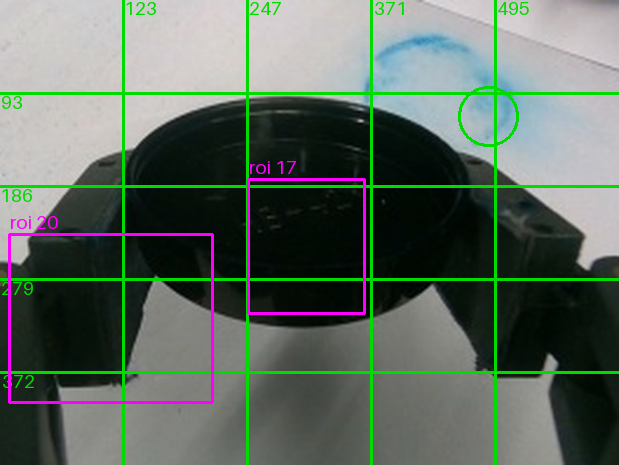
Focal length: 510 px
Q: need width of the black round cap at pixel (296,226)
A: 55 millimetres.
